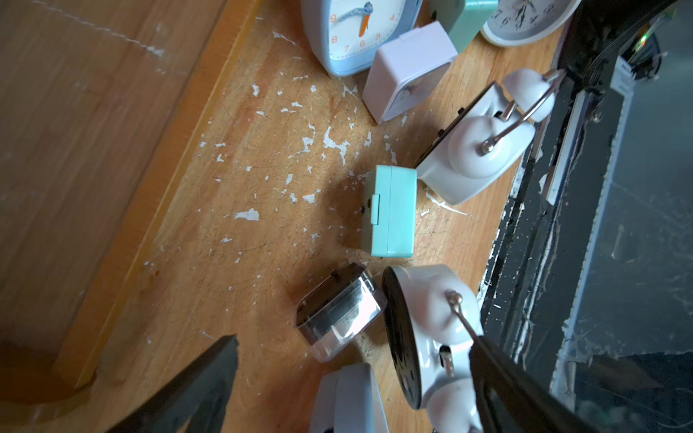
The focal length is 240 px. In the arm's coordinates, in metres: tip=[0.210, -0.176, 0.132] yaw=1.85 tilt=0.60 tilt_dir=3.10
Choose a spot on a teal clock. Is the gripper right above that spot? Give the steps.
Teal clock: at (463, 17)
Spot straight below the gripper: (330, 304)
Error right in the image ≈ 0.111 m
Error up in the image ≈ 0.210 m
Image right, in the arm's axes = (cos(yaw), sin(yaw)) = (cos(1.85), sin(1.85)) = (-0.276, 0.961)
Image up, in the arm's axes = (-sin(yaw), cos(yaw)) = (-0.961, -0.276)
Move = error right × image right + error up × image up = 0.111 × (-0.276, 0.961) + 0.210 × (-0.961, -0.276) = (-0.232, 0.049) m
Target = tip + move = (0.210, -0.176) + (-0.232, 0.049) = (-0.022, -0.127) m
Distance to move = √((-0.232)² + 0.049²) = 0.237 m
Lined up (within 0.02 m)? 0.237 ≥ 0.02, so no
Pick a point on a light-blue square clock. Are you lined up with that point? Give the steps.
Light-blue square clock: at (391, 184)
Spot straight below the gripper: (330, 304)
Error right in the image ≈ 0.042 m
Error up in the image ≈ 0.073 m
Image right, in the arm's axes = (cos(yaw), sin(yaw)) = (cos(1.85), sin(1.85)) = (-0.276, 0.961)
Image up, in the arm's axes = (-sin(yaw), cos(yaw)) = (-0.961, -0.276)
Move = error right × image right + error up × image up = 0.042 × (-0.276, 0.961) + 0.073 × (-0.961, -0.276) = (-0.082, 0.020) m
Target = tip + move = (0.210, -0.176) + (-0.082, 0.020) = (0.128, -0.156) m
Distance to move = √((-0.082)² + 0.020²) = 0.084 m
Lined up (within 0.02 m)? 0.084 ≥ 0.02, so no
